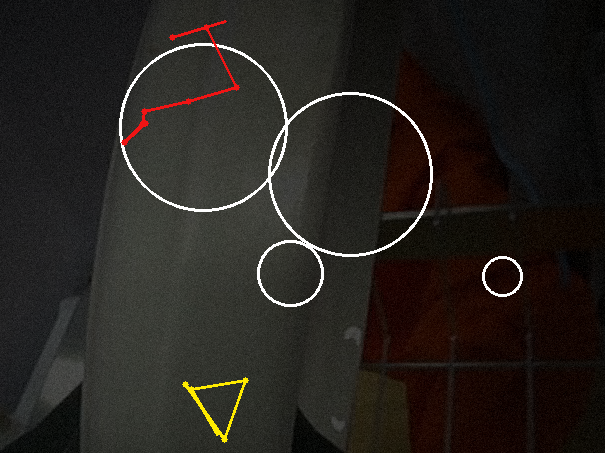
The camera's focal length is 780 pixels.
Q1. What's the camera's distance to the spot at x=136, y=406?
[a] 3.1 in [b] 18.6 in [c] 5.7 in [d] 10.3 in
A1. [a]

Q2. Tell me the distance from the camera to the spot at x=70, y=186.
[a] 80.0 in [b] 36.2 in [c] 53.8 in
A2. [b]

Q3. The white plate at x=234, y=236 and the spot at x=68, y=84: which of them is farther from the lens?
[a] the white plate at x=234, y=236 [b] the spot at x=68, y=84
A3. [b]

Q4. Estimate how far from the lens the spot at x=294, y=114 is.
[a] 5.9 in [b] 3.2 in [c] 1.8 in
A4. [b]

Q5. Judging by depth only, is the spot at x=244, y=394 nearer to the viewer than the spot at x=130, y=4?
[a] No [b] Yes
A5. [b]

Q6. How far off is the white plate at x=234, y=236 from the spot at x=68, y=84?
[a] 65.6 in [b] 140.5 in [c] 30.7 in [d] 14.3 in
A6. [c]

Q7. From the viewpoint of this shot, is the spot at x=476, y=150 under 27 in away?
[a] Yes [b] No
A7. [a]

